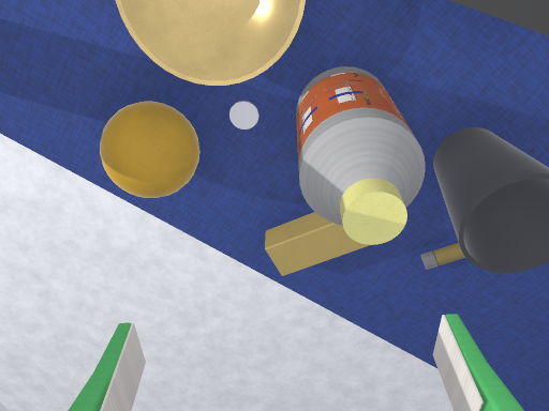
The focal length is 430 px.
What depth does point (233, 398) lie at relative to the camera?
179.5 cm

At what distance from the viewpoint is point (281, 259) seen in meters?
0.361

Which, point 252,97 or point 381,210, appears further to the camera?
point 252,97

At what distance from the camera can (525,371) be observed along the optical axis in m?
0.472

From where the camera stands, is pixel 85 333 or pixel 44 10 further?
pixel 85 333

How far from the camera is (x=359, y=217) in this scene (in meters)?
0.203

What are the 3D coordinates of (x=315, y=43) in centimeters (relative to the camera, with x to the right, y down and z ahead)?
(2.8, -11.0, 29.4)

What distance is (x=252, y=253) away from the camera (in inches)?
15.46

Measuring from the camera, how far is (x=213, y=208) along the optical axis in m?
0.368

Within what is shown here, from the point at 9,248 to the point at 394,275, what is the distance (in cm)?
138.3

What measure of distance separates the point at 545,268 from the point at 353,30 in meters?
0.280

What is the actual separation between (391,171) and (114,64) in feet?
0.689

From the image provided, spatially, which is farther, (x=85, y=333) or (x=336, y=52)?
(x=85, y=333)

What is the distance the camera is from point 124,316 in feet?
5.078

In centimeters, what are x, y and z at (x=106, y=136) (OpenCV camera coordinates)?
(-10.7, -4.4, 27.8)

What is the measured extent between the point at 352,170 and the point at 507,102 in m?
0.173

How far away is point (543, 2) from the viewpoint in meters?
0.216

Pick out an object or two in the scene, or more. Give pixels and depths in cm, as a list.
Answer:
- cup (503, 214): 31.0 cm
- ball (149, 149): 27.1 cm
- bottle (356, 155): 21.4 cm
- coin (243, 115): 32.0 cm
- block (307, 243): 35.1 cm
